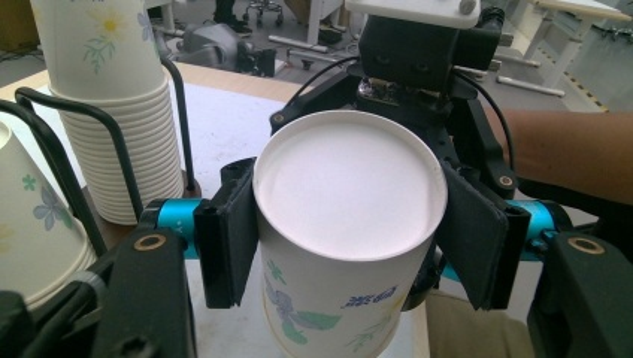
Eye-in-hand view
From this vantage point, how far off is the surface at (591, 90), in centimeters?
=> Roughly 252.3 centimeters.
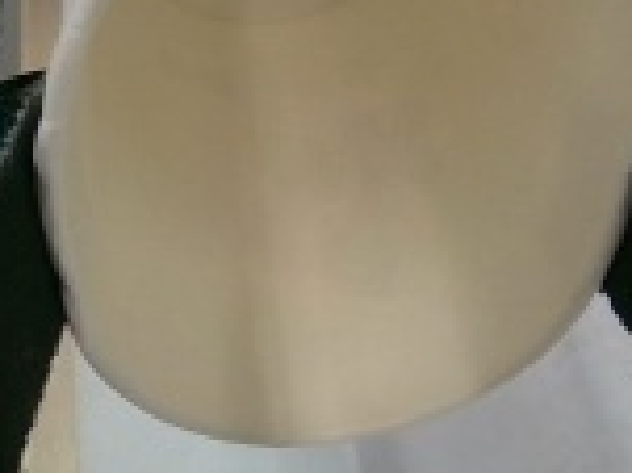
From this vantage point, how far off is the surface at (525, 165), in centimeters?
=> Roughly 10.7 centimeters.
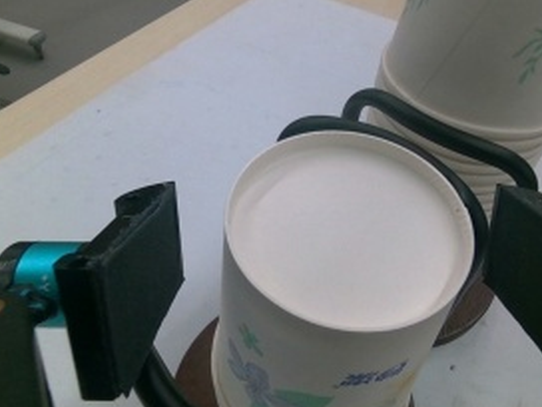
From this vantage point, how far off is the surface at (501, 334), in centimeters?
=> Roughly 21.9 centimeters.
